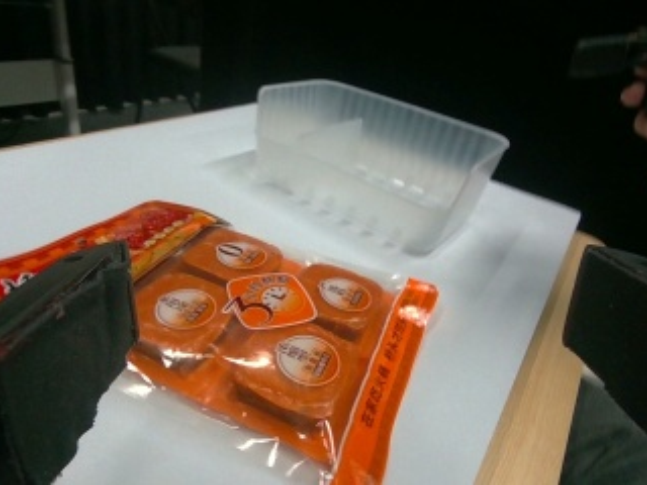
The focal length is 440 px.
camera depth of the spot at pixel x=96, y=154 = 46 centimeters.
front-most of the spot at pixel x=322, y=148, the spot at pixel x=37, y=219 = The spot at pixel x=37, y=219.
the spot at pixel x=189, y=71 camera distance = 170 centimeters.
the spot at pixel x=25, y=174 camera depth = 40 centimeters.
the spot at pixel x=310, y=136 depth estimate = 45 centimeters.
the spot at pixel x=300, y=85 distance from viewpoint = 50 centimeters.
